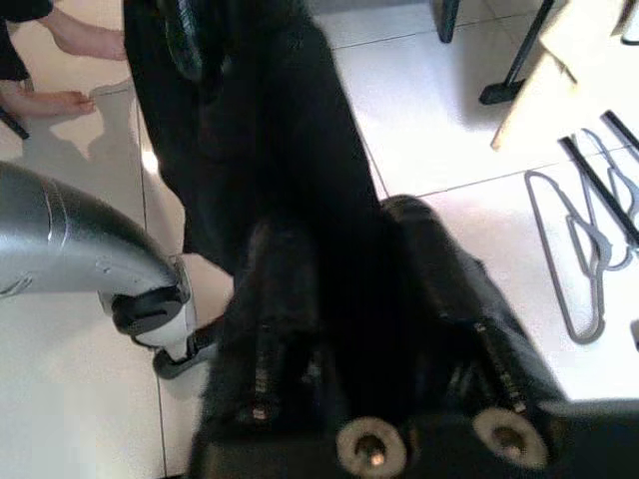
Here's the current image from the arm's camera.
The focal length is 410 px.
### Figure out whether the spot at (x=568, y=88) or the spot at (x=95, y=221) is nearer the camera.
spot at (x=95, y=221)

### How much farther from the viewer is the spot at (x=516, y=221) than the spot at (x=604, y=320)? In cm, please.
11.5

### Looking at this photo, is the spot at (x=157, y=260) farther from the camera than the spot at (x=31, y=246)? Write 1 for yes and 0 for no.
1

### What is the true 3D distance from the spot at (x=95, y=221) to the spot at (x=31, y=246)? In cm, please.
6.1

### I'd like the distance from the camera to the spot at (x=62, y=227). In cm, please.
30.7

### The spot at (x=568, y=88) to the spot at (x=62, y=227), how far? In cm, please.
70.0

